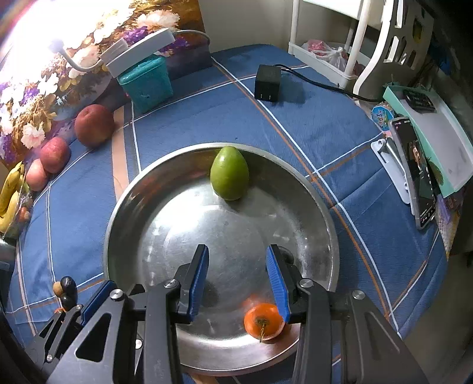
the green fruit - width ... 1.4 inches
length estimate for the green fruit ... 2.1 inches
the green fruit depth ... 6.2 inches
the orange camera range ... 5.0 inches
